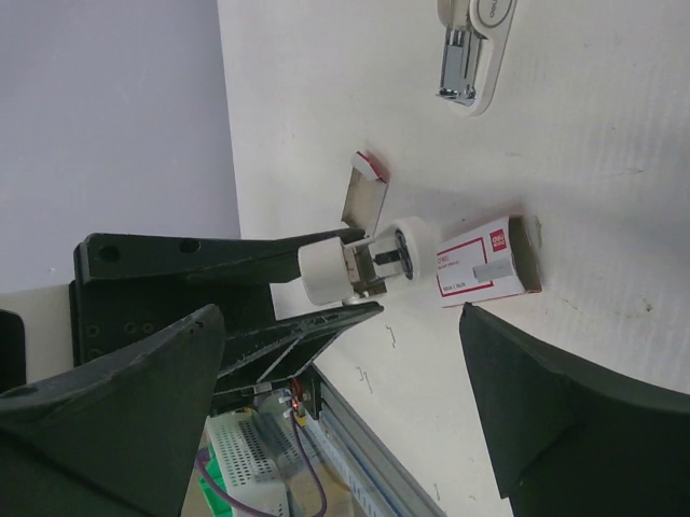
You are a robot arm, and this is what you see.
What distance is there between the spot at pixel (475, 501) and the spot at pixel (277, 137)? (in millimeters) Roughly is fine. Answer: 421 millimetres
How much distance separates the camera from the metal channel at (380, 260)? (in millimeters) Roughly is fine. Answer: 161 millimetres
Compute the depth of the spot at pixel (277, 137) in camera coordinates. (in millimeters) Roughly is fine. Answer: 505 millimetres
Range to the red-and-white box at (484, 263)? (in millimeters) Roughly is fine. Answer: 219 millimetres
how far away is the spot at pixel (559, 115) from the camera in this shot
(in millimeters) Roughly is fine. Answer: 183 millimetres
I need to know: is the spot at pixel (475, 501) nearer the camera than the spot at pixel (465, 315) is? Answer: No
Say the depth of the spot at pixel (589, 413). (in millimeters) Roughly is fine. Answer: 71 millimetres
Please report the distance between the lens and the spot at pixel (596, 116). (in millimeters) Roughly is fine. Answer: 168 millimetres
